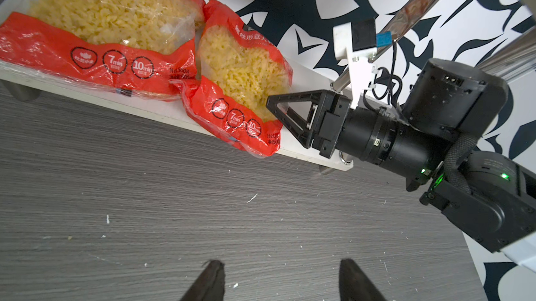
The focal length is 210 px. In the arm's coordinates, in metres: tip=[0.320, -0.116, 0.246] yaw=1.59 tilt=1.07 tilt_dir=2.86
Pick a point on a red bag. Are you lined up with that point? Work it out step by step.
Red bag: at (228, 119)
Where the gripper would land if lowered vertically: (189, 281)
Gap right in the picture ~ -0.005 m (measured in the arm's xy plane; from this camera angle, the point appears right of the landing spot)
Gap up in the picture ~ 0.155 m
Picture right, in the arm's axes = (cos(yaw), sin(yaw)) = (cos(1.59), sin(1.59)) = (-0.019, 1.000)
Picture up, in the arm's axes = (-sin(yaw), cos(yaw)) = (-1.000, -0.019)
Move = gap right * picture right + gap up * picture up = -0.005 * (-0.019, 1.000) + 0.155 * (-1.000, -0.019) = (-0.155, -0.008) m
Goal = tip + move = (0.320, -0.116) + (-0.155, -0.008) = (0.165, -0.124) m
Length of the move = sqrt((-0.155)**2 + (-0.008)**2) = 0.155 m
Lined up (within 0.02 m)? 0.155 >= 0.02, so no
